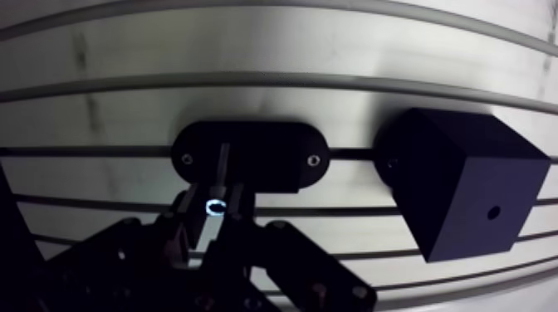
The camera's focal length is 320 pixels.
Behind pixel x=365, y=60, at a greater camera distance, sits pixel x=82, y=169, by 1.4 in.
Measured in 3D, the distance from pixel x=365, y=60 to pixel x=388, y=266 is 7.4 in.
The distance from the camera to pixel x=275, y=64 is 7.2 in.
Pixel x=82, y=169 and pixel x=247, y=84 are 5.8 in apart.
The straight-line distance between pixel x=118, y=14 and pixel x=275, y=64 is 4.2 in.
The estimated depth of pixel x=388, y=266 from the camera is 10.7 in.
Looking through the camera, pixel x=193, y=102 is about 7.7 in away.
